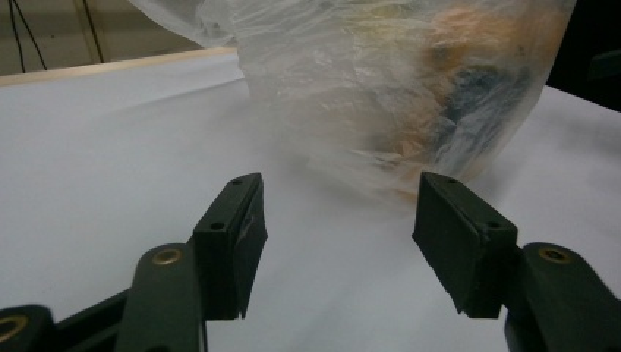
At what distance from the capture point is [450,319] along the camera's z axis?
0.187 meters

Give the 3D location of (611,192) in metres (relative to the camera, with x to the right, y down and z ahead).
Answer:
(0.297, 0.016, 0.312)

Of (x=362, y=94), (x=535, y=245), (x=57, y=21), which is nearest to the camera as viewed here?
(x=535, y=245)

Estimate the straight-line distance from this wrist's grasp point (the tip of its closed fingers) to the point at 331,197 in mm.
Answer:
137

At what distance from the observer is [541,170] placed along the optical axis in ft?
1.055

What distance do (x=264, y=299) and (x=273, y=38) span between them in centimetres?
15.9

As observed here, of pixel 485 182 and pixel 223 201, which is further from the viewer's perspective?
pixel 485 182

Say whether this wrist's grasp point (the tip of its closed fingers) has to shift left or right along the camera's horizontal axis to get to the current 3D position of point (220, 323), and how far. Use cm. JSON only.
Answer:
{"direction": "left", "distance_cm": 5.7}

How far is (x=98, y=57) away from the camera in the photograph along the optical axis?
132.6 centimetres

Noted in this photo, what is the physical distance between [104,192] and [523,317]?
246 mm

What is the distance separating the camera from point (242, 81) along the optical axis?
37.6 cm

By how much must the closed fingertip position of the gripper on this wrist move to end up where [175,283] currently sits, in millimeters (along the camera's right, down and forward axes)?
(-36, 13, -53)

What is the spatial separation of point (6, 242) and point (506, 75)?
12.17 inches

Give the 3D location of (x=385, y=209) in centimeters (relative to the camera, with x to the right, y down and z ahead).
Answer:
(5.9, 2.5, 24.8)

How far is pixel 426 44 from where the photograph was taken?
17.2cm

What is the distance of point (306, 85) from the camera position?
0.189 metres

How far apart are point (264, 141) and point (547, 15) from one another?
221mm

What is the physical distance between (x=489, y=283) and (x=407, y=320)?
124 mm

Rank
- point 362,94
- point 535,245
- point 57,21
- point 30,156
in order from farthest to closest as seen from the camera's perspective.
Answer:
point 57,21, point 30,156, point 362,94, point 535,245

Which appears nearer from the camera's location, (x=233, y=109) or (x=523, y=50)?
(x=523, y=50)

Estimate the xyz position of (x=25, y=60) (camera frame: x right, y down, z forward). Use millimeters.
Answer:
(-1057, -428, 1172)

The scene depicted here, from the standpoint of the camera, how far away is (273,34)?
20.2 cm

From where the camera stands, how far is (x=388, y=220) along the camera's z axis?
9.43 inches

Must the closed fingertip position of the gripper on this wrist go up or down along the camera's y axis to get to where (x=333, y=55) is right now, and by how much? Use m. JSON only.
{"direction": "up", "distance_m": 0.077}

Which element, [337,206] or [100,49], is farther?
[100,49]

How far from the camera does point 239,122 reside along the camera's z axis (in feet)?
1.023
